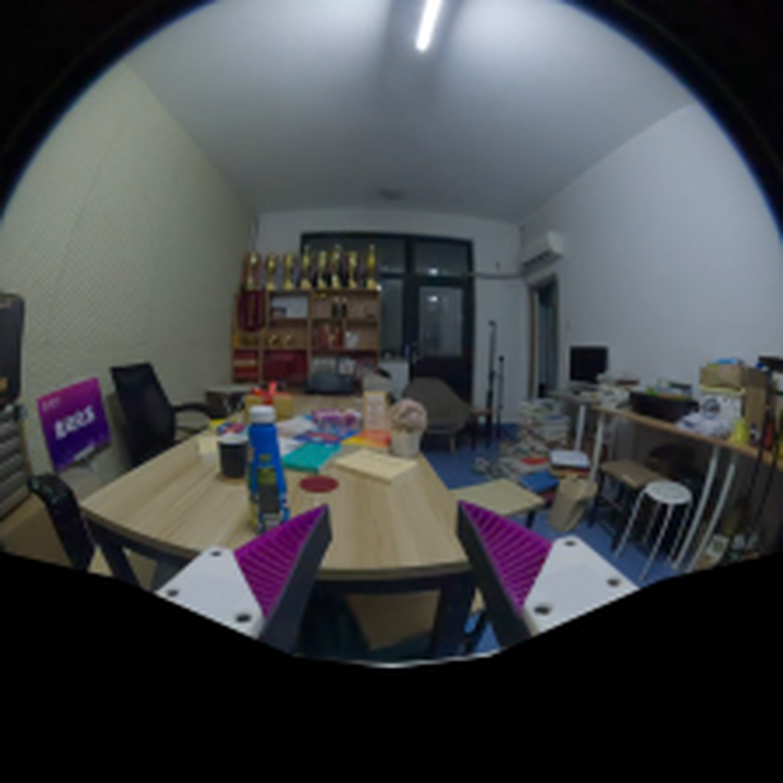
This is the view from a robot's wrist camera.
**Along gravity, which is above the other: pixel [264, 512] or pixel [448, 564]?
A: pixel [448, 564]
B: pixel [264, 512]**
B: pixel [264, 512]

